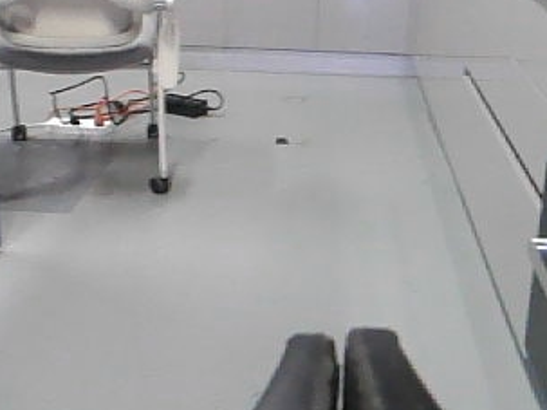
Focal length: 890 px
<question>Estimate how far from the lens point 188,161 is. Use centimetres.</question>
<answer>290.4 centimetres.</answer>
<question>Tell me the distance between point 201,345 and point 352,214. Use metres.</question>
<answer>0.792 metres.</answer>
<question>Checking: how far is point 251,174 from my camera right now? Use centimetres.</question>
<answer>280.5 centimetres.</answer>
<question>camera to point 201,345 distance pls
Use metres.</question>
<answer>1.876 metres.</answer>
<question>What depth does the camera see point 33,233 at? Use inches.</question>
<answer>93.8 inches.</answer>
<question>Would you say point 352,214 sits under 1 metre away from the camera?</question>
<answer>No.</answer>
